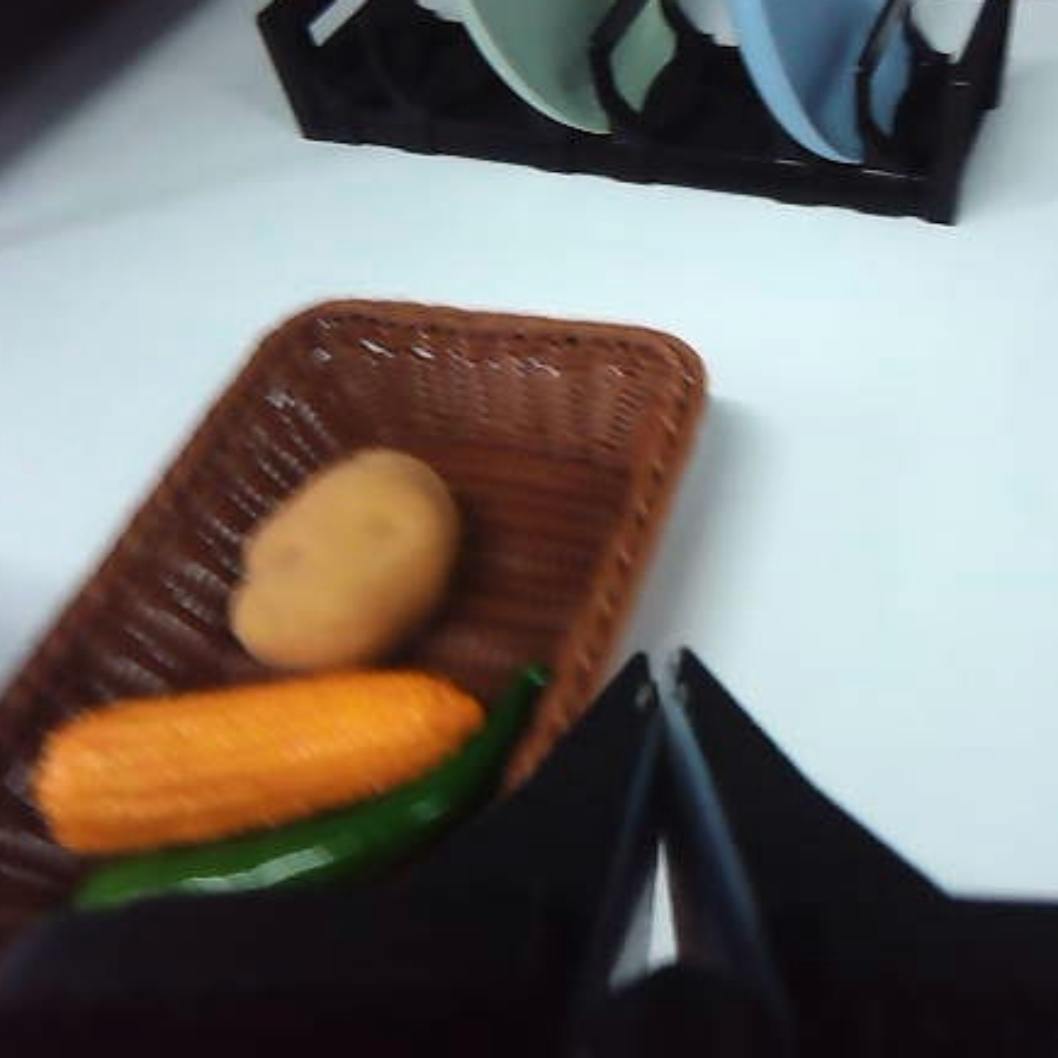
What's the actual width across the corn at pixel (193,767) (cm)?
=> 4.4 cm
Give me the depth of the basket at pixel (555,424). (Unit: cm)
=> 46.5 cm
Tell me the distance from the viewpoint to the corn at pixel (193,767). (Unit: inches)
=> 13.5 in
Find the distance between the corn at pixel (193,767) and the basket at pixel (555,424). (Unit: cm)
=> 19.4 cm
